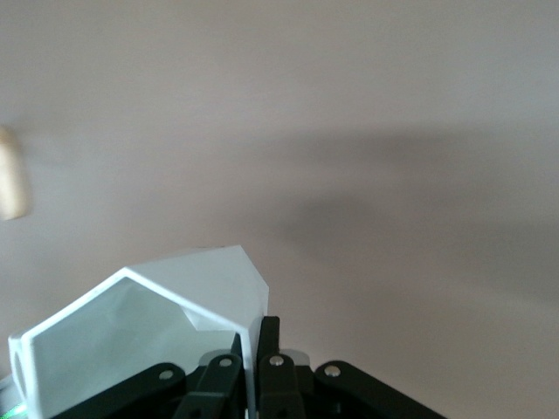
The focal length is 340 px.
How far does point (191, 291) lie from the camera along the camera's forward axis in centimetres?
13.9

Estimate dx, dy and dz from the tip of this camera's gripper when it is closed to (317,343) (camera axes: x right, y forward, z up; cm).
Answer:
(5.6, 26.2, -10.8)

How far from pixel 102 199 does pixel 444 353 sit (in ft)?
1.93

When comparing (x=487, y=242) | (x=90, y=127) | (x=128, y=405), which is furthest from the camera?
(x=90, y=127)

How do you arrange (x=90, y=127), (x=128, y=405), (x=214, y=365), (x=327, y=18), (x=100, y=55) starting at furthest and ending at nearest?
(x=90, y=127) → (x=100, y=55) → (x=327, y=18) → (x=214, y=365) → (x=128, y=405)

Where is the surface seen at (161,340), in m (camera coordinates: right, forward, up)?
(-0.062, 0.173, -0.067)

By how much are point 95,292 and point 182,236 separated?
15.17 inches

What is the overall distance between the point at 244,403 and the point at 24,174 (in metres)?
0.87

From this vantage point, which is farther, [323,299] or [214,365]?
[323,299]

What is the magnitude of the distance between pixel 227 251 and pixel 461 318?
10.08 inches

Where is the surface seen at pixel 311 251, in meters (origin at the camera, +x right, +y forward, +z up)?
(0.035, 0.403, -0.049)

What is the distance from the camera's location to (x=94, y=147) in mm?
593

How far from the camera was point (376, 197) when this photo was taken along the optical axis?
0.35 m

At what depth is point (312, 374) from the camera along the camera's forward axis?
115mm

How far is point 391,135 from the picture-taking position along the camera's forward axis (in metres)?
0.33

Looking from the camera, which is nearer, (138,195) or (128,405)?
(128,405)

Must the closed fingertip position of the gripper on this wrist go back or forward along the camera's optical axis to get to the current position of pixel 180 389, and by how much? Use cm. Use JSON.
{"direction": "back", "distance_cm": 5.7}

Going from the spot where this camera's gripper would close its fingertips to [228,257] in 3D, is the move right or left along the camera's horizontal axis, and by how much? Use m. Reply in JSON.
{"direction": "left", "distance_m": 0.020}

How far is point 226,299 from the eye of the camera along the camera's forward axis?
14.6cm

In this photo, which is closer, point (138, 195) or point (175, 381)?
point (175, 381)

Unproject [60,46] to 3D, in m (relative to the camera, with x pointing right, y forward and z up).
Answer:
(-0.384, 0.581, 0.285)

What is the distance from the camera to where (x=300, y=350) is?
44.2 centimetres

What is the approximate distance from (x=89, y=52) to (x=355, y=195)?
49.4 centimetres

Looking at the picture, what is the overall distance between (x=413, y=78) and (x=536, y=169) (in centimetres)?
12.9

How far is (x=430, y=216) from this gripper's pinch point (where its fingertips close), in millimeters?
230

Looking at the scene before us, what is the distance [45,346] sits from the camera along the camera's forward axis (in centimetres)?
13.5

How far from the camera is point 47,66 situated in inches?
24.24
